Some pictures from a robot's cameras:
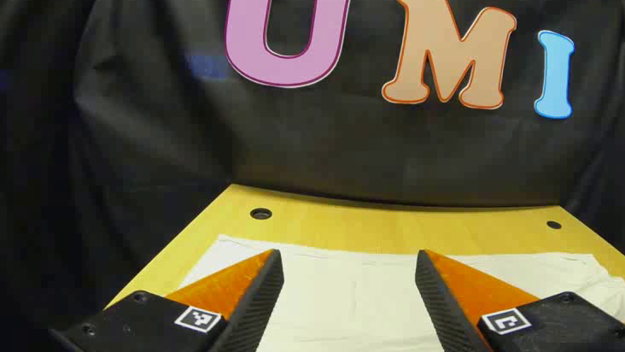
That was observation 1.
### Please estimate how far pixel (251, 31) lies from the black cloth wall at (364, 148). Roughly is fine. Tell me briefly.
Straight line: 395 mm.

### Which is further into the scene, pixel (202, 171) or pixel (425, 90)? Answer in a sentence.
Pixel (202, 171) is the farther one.

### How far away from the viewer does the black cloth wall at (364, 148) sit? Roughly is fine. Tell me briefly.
About 615 mm.

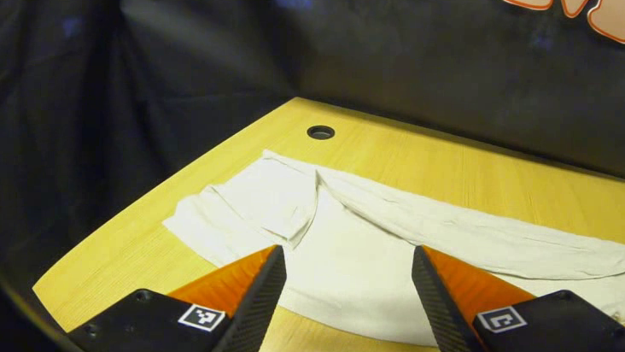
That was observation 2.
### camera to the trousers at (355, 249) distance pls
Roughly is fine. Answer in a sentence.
The trousers at (355, 249) sit about 305 mm away.

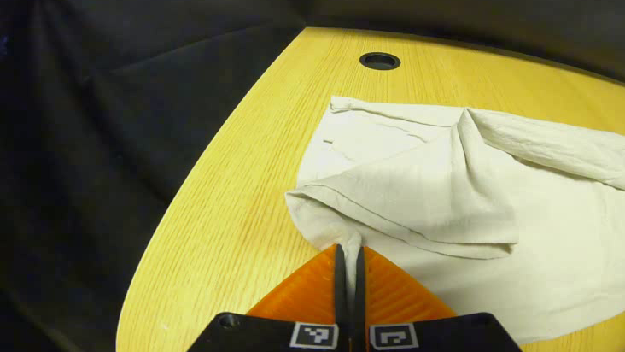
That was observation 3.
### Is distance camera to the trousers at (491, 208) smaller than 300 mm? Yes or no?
yes

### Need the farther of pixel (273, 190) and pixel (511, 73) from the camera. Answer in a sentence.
It would be pixel (511, 73).

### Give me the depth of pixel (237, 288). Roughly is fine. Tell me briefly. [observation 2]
Depth: 109 mm.

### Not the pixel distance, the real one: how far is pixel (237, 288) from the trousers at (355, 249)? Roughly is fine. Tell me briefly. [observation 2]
About 216 mm.

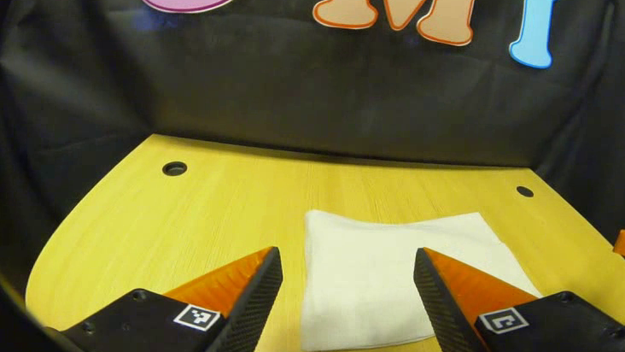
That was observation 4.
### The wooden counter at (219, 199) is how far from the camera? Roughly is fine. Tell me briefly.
475 mm or so.

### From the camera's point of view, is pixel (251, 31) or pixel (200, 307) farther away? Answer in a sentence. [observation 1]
It would be pixel (251, 31).

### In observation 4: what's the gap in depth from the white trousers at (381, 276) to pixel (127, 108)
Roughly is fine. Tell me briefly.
Roughly 138 mm farther from the camera.

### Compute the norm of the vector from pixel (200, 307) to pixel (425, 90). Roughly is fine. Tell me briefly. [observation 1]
About 579 mm apart.

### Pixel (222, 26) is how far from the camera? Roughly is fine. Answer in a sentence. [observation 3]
It's about 343 mm away.

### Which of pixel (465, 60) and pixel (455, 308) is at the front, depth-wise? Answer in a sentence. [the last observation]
It's pixel (455, 308).

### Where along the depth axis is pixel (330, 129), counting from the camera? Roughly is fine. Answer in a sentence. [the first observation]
The camera is 604 mm from pixel (330, 129).

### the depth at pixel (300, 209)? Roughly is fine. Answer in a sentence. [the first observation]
It's roughly 667 mm from the lens.

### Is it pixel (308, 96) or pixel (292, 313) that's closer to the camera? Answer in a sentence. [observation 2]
It looks like pixel (292, 313) is nearer.

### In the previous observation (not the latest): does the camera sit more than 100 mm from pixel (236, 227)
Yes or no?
yes

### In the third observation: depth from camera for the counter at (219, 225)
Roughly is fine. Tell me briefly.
About 198 mm from the camera.

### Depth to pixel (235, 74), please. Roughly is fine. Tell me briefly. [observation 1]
Estimated at 566 mm.

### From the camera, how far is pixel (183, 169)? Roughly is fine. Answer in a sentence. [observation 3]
It's roughly 503 mm from the lens.

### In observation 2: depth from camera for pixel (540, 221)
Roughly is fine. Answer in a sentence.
Pixel (540, 221) sits about 310 mm away.

